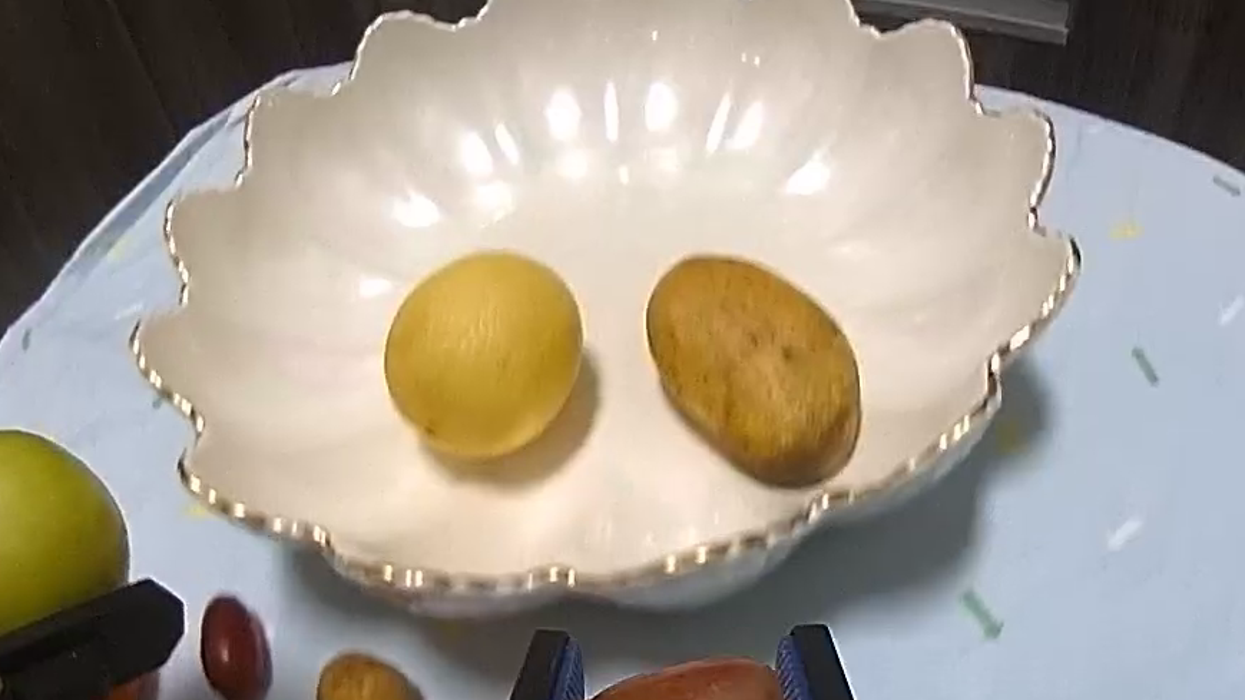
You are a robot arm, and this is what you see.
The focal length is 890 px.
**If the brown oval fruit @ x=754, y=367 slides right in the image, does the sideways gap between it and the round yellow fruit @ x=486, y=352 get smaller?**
no

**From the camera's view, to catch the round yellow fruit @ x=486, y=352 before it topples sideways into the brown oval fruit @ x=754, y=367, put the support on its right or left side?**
right

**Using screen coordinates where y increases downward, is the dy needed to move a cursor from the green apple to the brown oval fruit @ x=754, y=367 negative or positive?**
negative

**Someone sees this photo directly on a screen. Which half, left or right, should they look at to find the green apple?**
left

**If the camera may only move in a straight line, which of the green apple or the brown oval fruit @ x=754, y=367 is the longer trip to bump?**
the brown oval fruit

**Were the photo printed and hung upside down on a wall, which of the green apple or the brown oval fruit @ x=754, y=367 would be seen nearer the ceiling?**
the green apple

